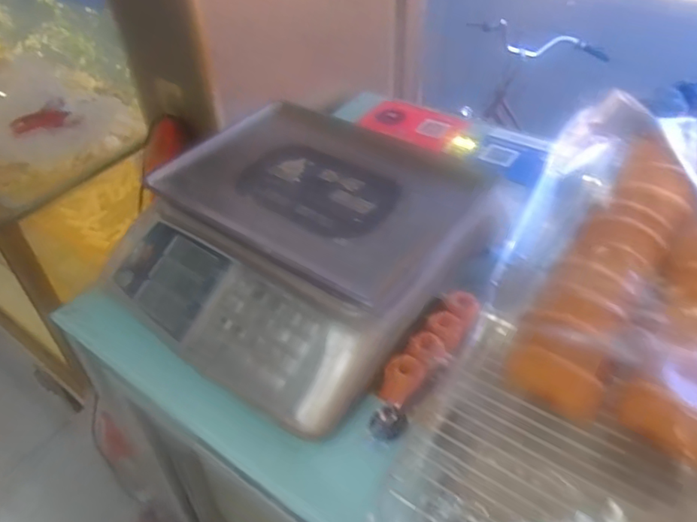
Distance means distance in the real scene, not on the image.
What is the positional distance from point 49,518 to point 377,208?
1284 millimetres

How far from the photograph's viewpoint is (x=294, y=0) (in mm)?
756

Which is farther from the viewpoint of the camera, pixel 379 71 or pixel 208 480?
pixel 379 71

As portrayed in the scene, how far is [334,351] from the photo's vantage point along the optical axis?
488 millimetres

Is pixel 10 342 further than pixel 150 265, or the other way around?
pixel 10 342

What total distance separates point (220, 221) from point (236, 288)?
2.99 inches

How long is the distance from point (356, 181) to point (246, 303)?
7.37 inches

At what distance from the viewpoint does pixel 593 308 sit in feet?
1.481

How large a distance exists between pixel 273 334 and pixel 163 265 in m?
0.159

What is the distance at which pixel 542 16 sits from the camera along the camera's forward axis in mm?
1820

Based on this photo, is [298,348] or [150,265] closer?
[298,348]

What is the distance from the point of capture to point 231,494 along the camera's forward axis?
826 mm

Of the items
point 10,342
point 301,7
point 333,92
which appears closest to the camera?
point 301,7

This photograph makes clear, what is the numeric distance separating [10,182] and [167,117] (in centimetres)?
48.3

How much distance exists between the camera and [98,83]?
4.072 ft

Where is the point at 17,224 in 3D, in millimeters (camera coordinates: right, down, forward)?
(-450, -50, 716)

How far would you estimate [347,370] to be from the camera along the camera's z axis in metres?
0.489

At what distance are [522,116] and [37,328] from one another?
169.8 centimetres

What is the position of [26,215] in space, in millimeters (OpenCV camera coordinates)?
(-446, -63, 731)

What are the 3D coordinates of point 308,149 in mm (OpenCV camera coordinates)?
(-49, -133, 661)

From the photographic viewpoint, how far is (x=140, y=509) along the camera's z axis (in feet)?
3.906

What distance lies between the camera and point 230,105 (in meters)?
0.738

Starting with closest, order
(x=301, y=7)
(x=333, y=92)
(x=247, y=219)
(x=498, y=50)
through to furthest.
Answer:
(x=247, y=219), (x=301, y=7), (x=333, y=92), (x=498, y=50)
